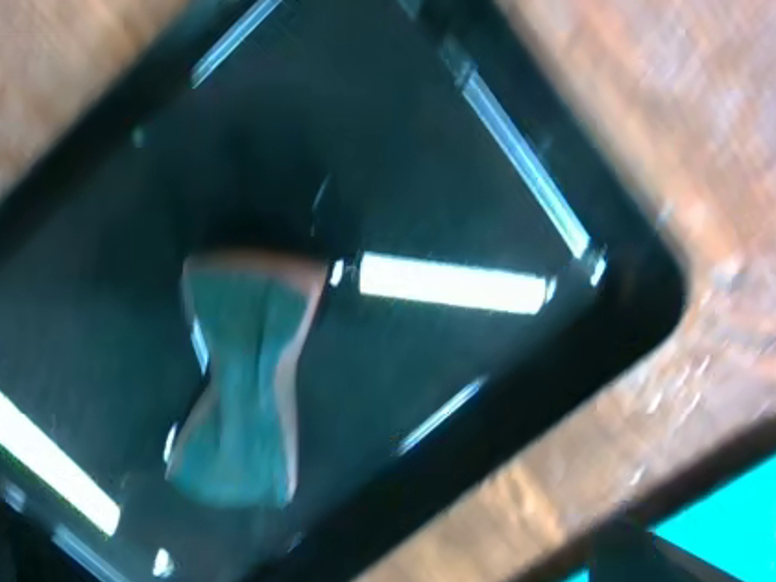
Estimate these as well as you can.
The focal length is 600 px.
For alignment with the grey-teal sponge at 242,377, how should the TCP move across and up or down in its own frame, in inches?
Left 0.8 inches, then down 1.4 inches.

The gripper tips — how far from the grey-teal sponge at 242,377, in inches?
About 4.8 inches.

